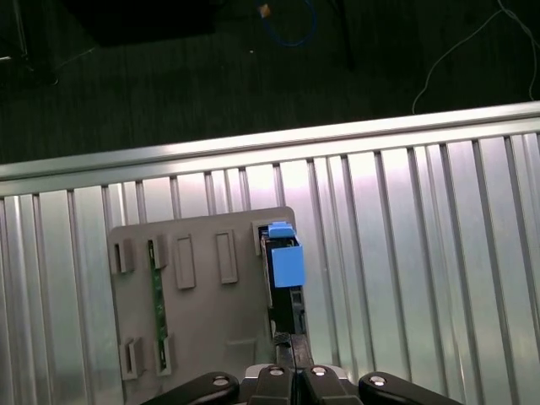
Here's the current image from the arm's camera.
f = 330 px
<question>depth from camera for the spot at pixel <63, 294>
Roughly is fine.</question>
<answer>37 cm.</answer>
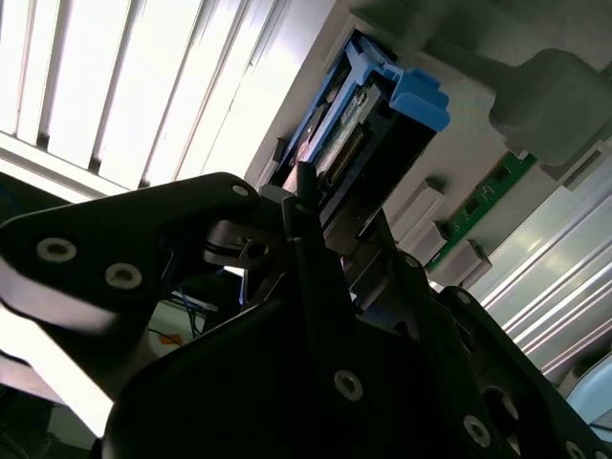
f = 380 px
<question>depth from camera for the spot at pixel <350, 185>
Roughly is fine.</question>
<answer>13 cm.</answer>
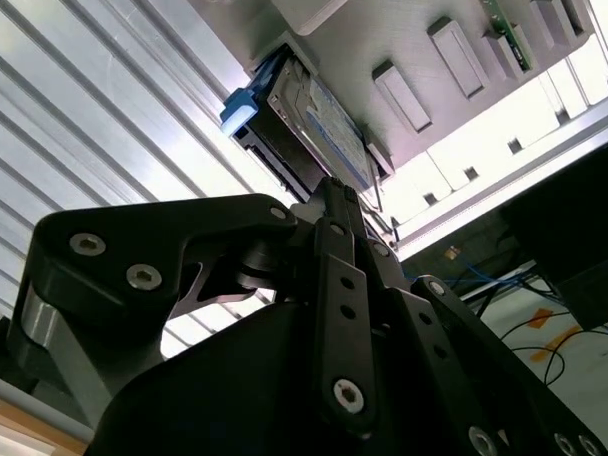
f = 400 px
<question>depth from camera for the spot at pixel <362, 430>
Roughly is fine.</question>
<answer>6 cm.</answer>
